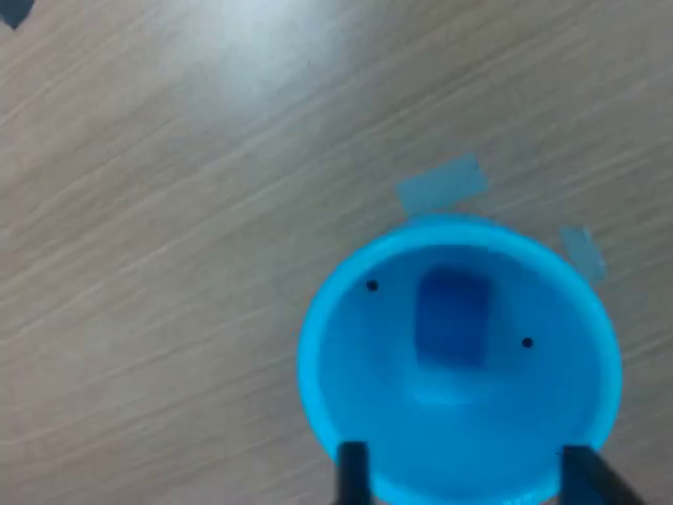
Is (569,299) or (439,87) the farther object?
(439,87)

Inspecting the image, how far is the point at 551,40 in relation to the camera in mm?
244

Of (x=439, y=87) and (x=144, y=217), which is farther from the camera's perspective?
(x=144, y=217)

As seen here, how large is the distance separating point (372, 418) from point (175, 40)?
0.563 feet

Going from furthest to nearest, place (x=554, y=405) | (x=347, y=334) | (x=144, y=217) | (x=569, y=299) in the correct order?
(x=144, y=217)
(x=347, y=334)
(x=554, y=405)
(x=569, y=299)

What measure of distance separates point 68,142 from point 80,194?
0.023m

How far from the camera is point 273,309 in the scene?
28.7cm

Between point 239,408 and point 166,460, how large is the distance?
4.8cm

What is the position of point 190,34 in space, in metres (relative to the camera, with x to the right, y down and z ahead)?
(-0.059, -0.090, 0.265)

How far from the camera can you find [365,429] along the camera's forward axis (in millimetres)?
234

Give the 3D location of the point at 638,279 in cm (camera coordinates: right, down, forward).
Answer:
(12.1, 1.0, 25.9)

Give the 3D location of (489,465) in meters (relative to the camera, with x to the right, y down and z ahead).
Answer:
(0.054, 0.074, 0.226)

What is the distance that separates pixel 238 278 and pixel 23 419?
0.445 ft

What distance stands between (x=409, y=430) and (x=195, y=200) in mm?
132

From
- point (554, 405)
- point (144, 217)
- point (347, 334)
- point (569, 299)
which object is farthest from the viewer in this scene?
point (144, 217)

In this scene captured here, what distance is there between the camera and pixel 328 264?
0.278 metres

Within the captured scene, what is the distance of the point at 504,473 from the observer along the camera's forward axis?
8.59 inches

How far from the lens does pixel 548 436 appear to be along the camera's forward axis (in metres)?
0.221

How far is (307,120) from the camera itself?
0.266 m

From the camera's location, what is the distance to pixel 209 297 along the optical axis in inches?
11.43

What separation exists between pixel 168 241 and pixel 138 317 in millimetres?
40

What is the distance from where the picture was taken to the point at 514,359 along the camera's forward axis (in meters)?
0.267

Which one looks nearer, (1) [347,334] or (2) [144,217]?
(1) [347,334]
